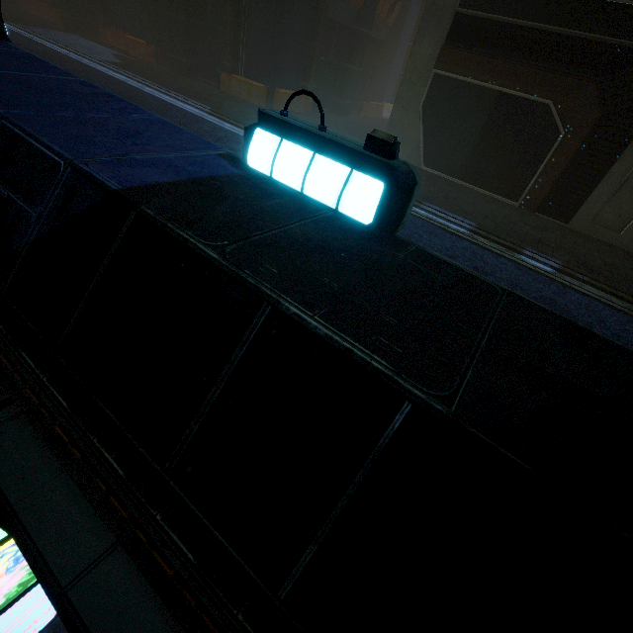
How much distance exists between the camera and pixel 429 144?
13117 mm

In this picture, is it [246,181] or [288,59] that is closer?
[246,181]

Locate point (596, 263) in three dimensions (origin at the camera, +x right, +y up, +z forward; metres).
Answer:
(8.00, 1.51, 9.03)

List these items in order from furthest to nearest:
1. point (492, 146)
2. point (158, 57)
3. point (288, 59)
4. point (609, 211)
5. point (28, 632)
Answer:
point (158, 57)
point (288, 59)
point (492, 146)
point (609, 211)
point (28, 632)

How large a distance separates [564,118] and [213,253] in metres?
14.0

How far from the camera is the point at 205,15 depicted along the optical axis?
16344mm

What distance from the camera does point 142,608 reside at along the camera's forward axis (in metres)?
2.06

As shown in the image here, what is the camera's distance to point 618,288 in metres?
7.91

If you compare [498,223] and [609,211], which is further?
[609,211]

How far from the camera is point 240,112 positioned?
14070 millimetres

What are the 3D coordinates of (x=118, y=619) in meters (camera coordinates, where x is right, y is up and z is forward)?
(-1.26, -1.92, 2.00)

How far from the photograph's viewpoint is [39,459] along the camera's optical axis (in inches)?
101

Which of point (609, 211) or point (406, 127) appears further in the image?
point (406, 127)

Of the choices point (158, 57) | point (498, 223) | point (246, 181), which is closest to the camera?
point (246, 181)

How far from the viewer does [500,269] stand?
726cm

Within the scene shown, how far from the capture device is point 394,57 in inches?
912

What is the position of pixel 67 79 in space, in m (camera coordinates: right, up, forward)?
(-2.61, 2.49, 3.32)

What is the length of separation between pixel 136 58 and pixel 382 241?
25.9 metres

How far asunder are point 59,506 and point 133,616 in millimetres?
956

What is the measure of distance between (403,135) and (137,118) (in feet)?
43.7

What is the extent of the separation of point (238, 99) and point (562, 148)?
1481cm

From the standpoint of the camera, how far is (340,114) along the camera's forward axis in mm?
20094

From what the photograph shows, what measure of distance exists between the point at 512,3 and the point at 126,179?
14.5 meters
